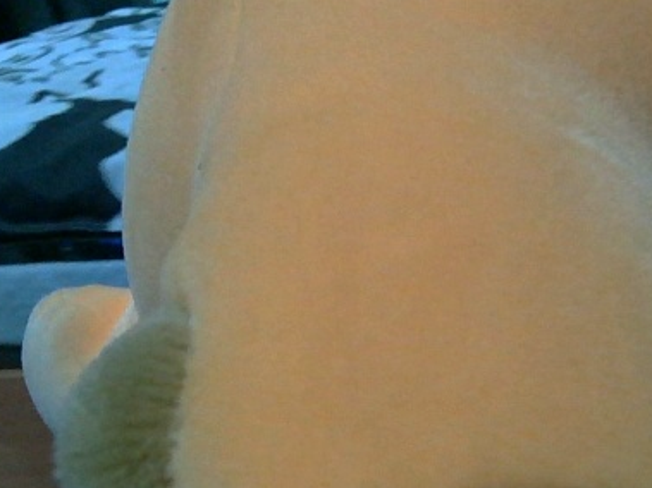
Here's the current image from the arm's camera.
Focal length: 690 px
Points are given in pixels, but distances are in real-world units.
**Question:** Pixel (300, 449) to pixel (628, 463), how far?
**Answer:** 0.031 m

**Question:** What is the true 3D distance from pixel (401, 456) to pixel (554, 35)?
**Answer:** 0.050 m

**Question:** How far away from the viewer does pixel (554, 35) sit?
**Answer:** 0.078 m

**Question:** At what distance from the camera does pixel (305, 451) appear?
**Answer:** 0.066 m

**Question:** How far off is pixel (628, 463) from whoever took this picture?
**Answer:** 0.060 m

